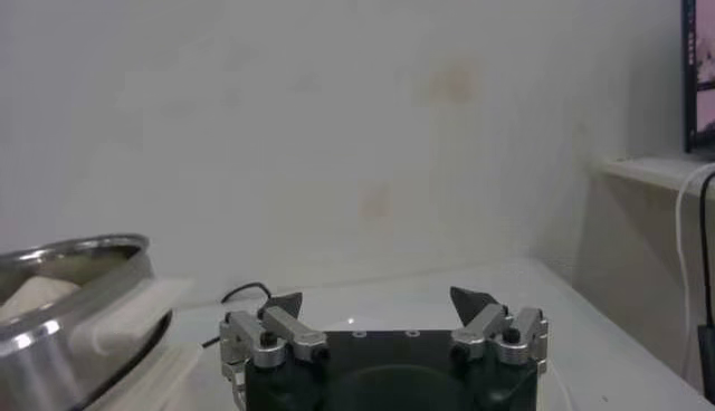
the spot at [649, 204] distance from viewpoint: 0.64 metres.
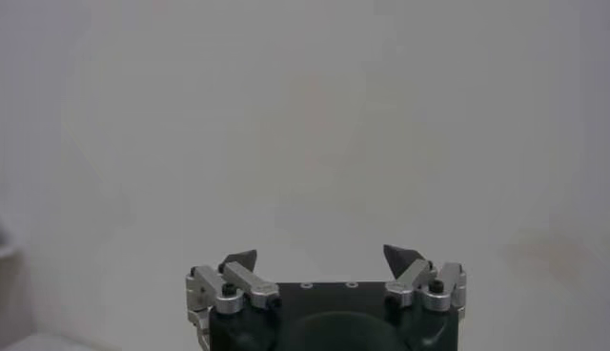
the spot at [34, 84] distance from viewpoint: 0.70 metres.
